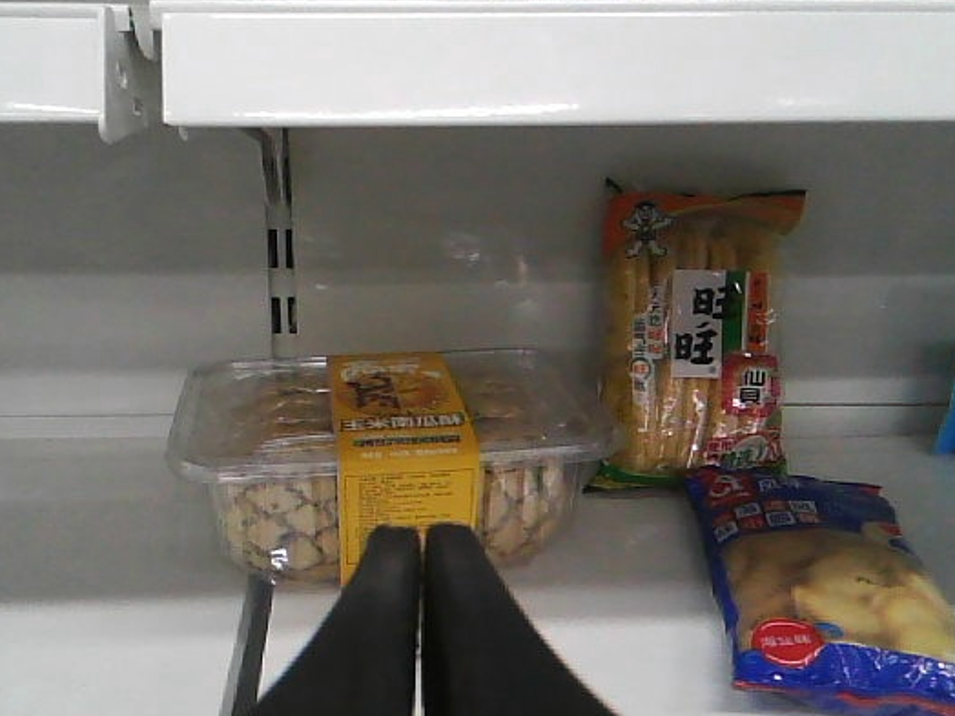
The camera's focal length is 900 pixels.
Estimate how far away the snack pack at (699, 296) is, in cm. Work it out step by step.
Real span: about 17.8 cm
Endpoints: (690, 467), (705, 195)
Span in pixels = sqrt((705 - 690)^2 + (467 - 195)^2) = 272 px
Depth = focal length * real span / span in pixels = 900 * 17.8 / 272 = 58.9 cm
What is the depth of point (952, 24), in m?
0.23
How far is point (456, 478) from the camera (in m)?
0.46
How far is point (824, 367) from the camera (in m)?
0.68
